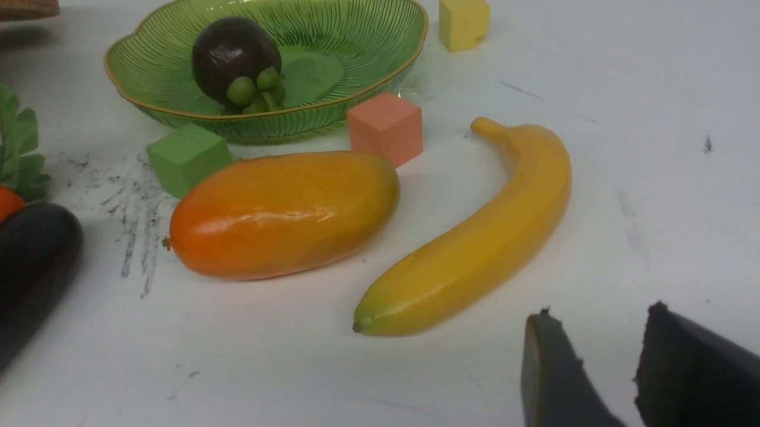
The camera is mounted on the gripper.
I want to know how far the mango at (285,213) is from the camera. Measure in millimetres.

~260 mm

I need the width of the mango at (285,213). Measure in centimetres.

~6.3 cm

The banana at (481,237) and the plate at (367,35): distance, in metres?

~0.283 m

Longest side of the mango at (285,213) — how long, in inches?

~4.6 in

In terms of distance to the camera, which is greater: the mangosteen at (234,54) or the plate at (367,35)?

the plate

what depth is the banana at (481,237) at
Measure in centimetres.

~26.3 cm

